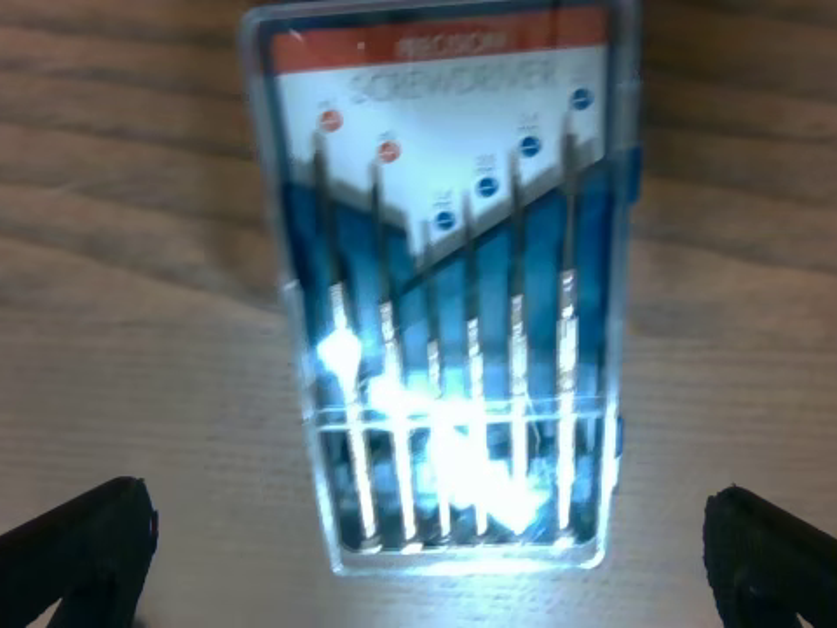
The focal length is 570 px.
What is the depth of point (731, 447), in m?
0.148
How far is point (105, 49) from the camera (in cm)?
11.5
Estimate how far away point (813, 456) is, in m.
0.149
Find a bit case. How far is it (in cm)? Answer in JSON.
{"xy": [445, 110], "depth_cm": 11.4}
